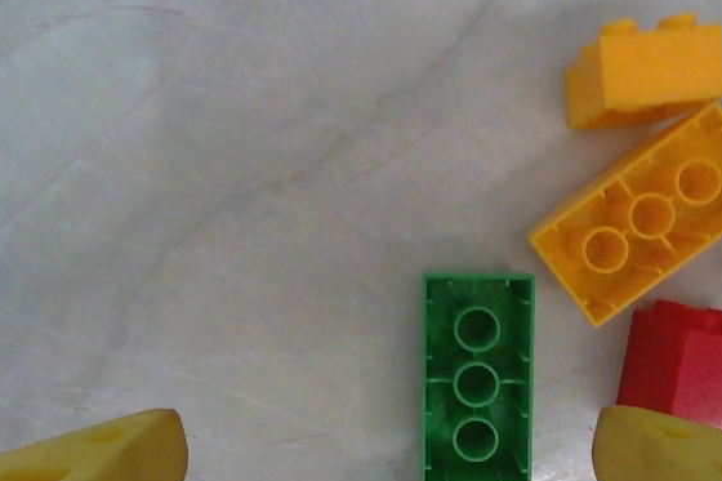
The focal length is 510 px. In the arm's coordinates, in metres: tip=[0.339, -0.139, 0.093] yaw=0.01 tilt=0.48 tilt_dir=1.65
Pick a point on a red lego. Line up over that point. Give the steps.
Red lego: pixel (709, 365)
Going straight down, the gripper lands at: (394, 355)
Offset right in the image ≈ 0.083 m
Offset up in the image ≈ 0.003 m
Image right, in the arm's axes = (cos(yaw), sin(yaw)) = (cos(0.01), sin(0.01)) = (1.000, 0.010)
Image up, in the arm's axes = (-sin(yaw), cos(yaw)) = (-0.010, 1.000)
Move = offset right * image right + offset up * image up = 0.083 * (1.000, 0.010) + 0.003 * (-0.010, 1.000) = (0.083, 0.004) m
Target = tip + move = (0.339, -0.139) + (0.083, 0.004) = (0.422, -0.135) m
Distance to move = sqrt(0.083^2 + 0.004^2) = 0.083 m
Lined up to begin with (within 0.02 m)? 0.083 >= 0.02, so no
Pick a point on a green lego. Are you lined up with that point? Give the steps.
Green lego: pixel (477, 384)
Going straight down, the gripper lands at: (394, 355)
Offset right in the image ≈ 0.024 m
Offset up in the image ≈ -0.005 m
Image right, in the arm's axes = (cos(yaw), sin(yaw)) = (cos(0.01), sin(0.01)) = (1.000, 0.010)
Image up, in the arm's axes = (-sin(yaw), cos(yaw)) = (-0.010, 1.000)
Move = offset right * image right + offset up * image up = 0.024 * (1.000, 0.010) + (-0.005) * (-0.010, 1.000) = (0.024, -0.005) m
Target = tip + move = (0.339, -0.139) + (0.024, -0.005) = (0.363, -0.144) m
Distance to move = sqrt(0.024^2 + (-0.005)^2) = 0.025 m
Lined up (within 0.02 m)? 0.025 >= 0.02, so no
